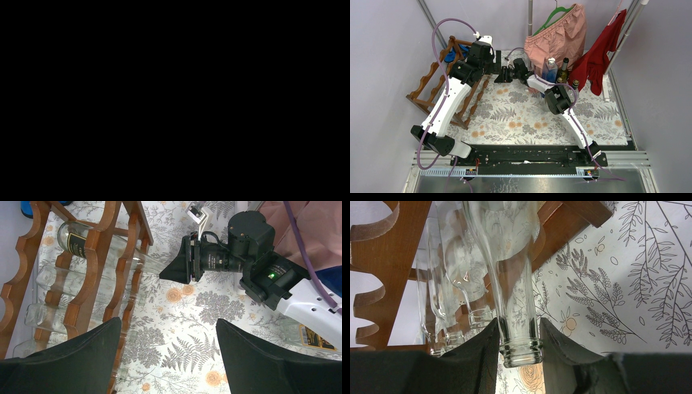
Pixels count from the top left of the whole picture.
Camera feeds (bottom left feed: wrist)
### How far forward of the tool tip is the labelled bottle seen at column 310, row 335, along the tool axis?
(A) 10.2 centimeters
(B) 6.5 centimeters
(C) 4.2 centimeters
A

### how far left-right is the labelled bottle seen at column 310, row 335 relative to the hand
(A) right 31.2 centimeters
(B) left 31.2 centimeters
A

